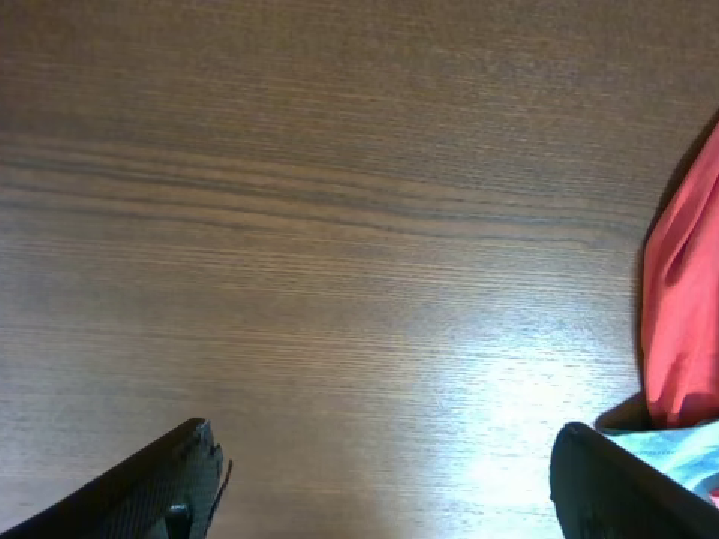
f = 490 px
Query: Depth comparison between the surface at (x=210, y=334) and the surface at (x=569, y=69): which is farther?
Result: The surface at (x=210, y=334).
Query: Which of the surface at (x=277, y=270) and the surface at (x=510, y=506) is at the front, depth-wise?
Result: The surface at (x=277, y=270).
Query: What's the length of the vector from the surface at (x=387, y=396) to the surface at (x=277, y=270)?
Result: 4.0 inches.
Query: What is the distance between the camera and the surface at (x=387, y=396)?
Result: 11.8 inches.
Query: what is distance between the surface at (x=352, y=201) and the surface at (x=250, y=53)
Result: 3.5 inches.
